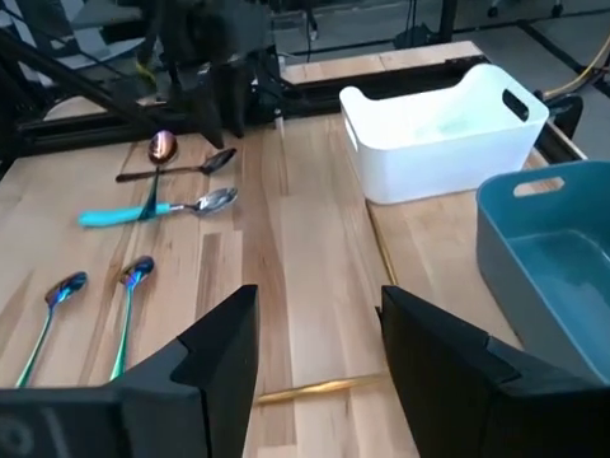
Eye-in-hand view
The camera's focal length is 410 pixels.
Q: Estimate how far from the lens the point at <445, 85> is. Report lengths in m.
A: ~0.622 m.
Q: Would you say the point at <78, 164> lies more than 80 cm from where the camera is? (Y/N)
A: N.
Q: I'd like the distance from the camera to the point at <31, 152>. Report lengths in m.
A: ~0.614 m.
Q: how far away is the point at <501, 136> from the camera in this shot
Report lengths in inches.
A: ~16.7 in.
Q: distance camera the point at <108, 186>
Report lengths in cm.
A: ~54.3 cm.
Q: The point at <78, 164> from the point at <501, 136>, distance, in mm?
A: ~556 mm.
